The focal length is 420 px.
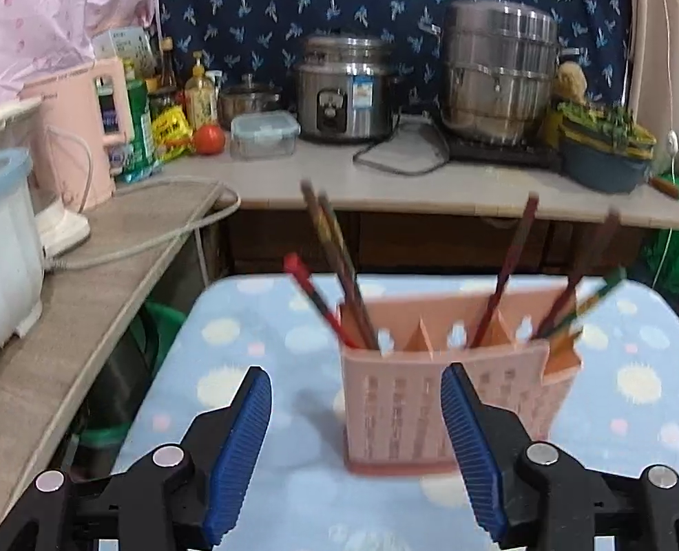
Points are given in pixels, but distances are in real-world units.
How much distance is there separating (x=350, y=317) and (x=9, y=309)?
1.099 ft

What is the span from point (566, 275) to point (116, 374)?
96.9 centimetres

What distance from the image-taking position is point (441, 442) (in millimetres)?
303

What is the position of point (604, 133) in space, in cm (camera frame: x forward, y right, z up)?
(69.2, 52.9, 28.1)

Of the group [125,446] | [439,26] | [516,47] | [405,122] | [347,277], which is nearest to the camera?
[347,277]

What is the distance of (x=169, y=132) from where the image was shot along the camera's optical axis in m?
0.935

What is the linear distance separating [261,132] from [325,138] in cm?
16.3

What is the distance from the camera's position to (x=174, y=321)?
75.4 centimetres

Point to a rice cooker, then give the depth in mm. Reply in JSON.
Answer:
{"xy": [346, 99], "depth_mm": 891}

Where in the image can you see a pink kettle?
(78, 133)

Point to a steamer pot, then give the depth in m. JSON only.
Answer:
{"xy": [498, 71], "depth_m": 0.757}

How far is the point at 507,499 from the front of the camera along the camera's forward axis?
0.219ft

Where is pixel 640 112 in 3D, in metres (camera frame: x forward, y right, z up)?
(0.956, 0.892, 0.480)

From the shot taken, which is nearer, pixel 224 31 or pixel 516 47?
pixel 516 47

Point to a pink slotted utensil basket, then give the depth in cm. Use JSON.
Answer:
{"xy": [422, 402], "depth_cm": 27.3}

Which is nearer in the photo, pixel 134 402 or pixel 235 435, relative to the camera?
pixel 235 435

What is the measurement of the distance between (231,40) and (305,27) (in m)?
0.227

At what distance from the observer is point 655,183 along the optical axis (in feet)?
2.752

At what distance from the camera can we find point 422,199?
2.345 feet

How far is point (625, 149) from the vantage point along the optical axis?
2.260 feet

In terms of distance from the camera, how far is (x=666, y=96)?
34.53 inches
